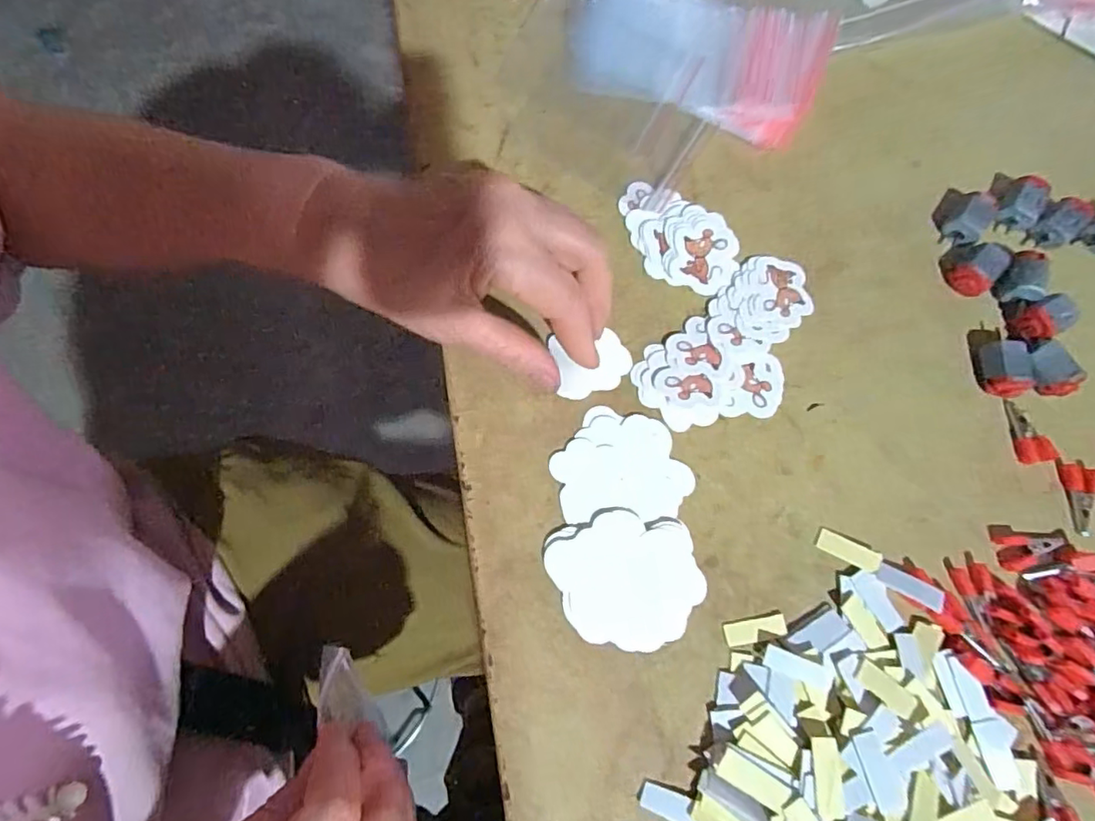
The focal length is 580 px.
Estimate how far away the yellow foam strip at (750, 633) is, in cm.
26.4
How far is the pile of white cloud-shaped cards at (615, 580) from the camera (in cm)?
26.7
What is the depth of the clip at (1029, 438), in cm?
29.6
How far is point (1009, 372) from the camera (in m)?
0.292
